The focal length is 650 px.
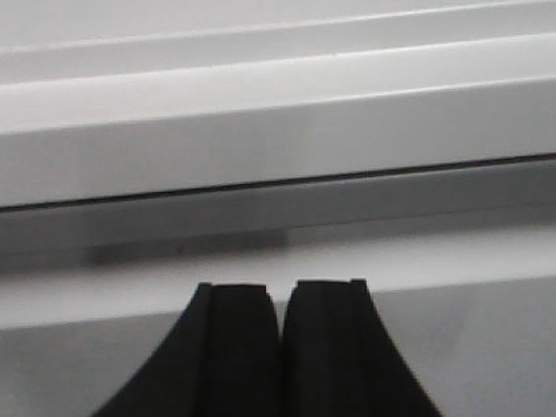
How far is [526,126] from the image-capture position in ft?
0.568

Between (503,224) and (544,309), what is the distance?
0.104 feet

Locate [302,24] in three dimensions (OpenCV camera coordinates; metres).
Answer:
(0.007, -0.053, 0.184)

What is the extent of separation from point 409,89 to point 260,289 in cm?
7.1

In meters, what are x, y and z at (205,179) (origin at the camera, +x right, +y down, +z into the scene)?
(-0.019, -0.008, 0.177)

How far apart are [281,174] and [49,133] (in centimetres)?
6.1

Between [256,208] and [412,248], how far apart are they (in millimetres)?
56

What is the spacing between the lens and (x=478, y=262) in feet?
0.683

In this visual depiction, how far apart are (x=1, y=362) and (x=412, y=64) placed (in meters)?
0.158

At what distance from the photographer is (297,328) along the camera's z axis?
0.109 metres

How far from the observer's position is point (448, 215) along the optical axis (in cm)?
20.8

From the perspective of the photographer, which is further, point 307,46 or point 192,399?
point 307,46

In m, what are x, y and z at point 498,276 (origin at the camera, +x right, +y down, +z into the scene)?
(0.069, 0.021, 0.207)

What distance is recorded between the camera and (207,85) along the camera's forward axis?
177mm

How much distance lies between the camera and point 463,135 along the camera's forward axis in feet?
0.571

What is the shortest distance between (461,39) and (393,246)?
6.7cm

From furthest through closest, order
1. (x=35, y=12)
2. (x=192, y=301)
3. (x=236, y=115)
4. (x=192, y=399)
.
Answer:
(x=35, y=12)
(x=236, y=115)
(x=192, y=301)
(x=192, y=399)

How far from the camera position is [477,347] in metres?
0.226

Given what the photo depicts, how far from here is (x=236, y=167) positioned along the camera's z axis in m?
0.175

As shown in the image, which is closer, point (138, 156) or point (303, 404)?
point (303, 404)

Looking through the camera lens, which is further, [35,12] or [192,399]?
[35,12]

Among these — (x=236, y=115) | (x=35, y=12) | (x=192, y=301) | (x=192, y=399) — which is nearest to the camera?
(x=192, y=399)

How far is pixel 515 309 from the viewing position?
21.5 cm
